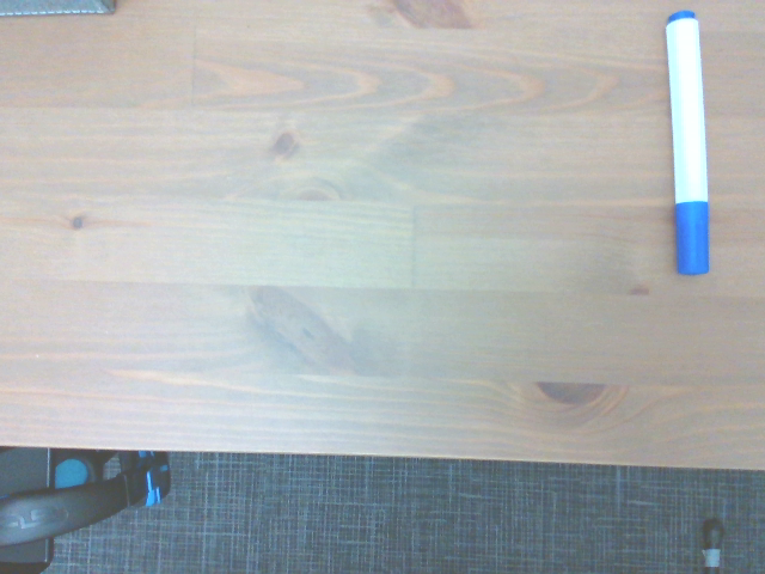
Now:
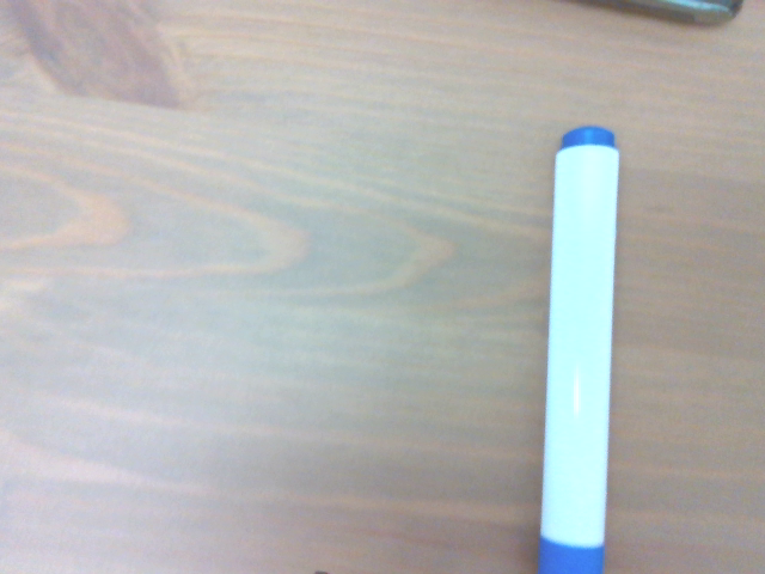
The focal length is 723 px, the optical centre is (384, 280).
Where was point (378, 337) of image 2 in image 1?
[583, 126]
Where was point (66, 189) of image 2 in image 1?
[424, 72]
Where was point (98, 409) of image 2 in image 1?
[452, 171]
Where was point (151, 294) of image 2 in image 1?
[470, 117]
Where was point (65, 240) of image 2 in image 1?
[427, 96]
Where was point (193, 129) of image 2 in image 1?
[480, 37]
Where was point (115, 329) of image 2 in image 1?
[455, 134]
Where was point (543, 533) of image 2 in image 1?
[677, 203]
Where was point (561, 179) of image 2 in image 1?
[669, 36]
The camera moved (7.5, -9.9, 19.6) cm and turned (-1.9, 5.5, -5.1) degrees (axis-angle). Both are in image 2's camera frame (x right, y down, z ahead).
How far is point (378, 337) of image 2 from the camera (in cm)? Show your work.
Match in image 1: (583, 126)
Lens distortion: small
With the camera's turn undone = (583, 126) rotated by (1.9, -5.5, 5.1) degrees = (525, 120)
Disparity in y = 120 − 337 = -217 px
Pixels from centre = 120 − 280 = -160 px
Depth = (focal length × move down − pixels from centre × move ahead) ÷ disparity = (723 × (-9.9) − (-160) × 19.6) ÷ (-217) = (-7157.7 − (-3136)) ÷ (-217) = -4021.7 ÷ (-217) = 18.5 cm
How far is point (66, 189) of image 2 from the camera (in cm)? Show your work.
Match in image 1: (424, 72)
Lens distortion: small
With the camera's turn undone = (424, 72) rotated by (1.9, -5.5, 5.1) degrees = (374, 48)
Disparity in x = 374 − 66 = 308 px
Pixels from centre = 374 − 384 = -10 px
Depth = (focal length × move right − pixels from centre × move ahead) ÷ disparity = (723 × 7.5 − (-10) × 19.6) ÷ 308 = (5422.5 − (-196)) ÷ 308 = 5618.5 ÷ 308 = 18.2 cm
